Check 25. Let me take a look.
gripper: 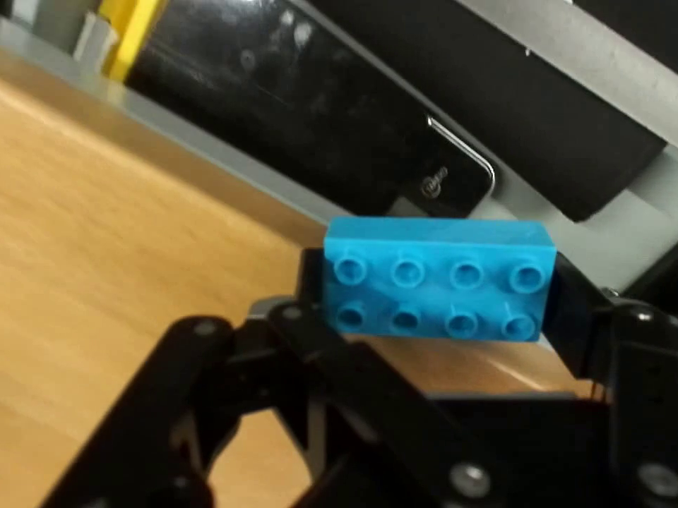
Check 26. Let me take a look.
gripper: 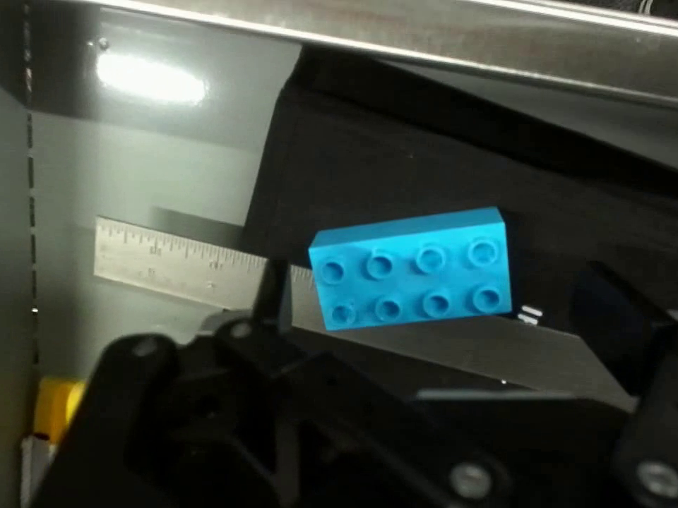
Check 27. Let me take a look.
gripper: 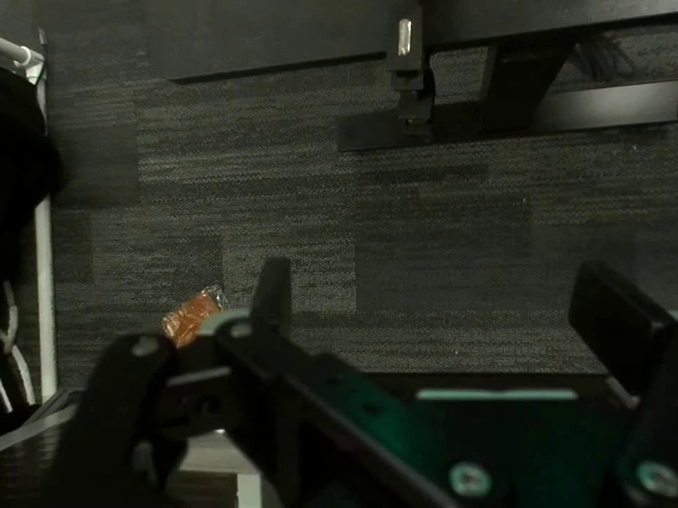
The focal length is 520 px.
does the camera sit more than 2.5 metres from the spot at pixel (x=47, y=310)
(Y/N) N
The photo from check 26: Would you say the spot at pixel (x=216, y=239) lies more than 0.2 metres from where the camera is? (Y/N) Y
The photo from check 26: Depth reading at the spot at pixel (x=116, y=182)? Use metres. 0.253 metres or so.
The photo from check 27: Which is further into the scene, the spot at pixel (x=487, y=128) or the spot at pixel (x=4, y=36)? Probably the spot at pixel (x=4, y=36).
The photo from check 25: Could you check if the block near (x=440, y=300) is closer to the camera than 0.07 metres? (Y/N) N
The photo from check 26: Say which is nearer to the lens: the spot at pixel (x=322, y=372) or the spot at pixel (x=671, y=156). The spot at pixel (x=322, y=372) is closer to the camera.
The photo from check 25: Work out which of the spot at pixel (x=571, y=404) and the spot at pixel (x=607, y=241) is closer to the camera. Pretty sure it's the spot at pixel (x=571, y=404).
